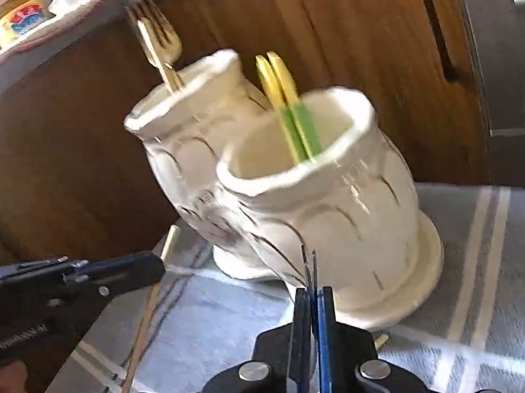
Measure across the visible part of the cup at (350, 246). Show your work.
Physical span ≈ 13.3 cm
Opposite edges: (272, 113), (395, 322)
Span in pixels = √((395 − 272)² + (322 − 113)²) = 243 px
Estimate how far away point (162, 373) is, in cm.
24.5
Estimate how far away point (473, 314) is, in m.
0.19
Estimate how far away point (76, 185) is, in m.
0.44
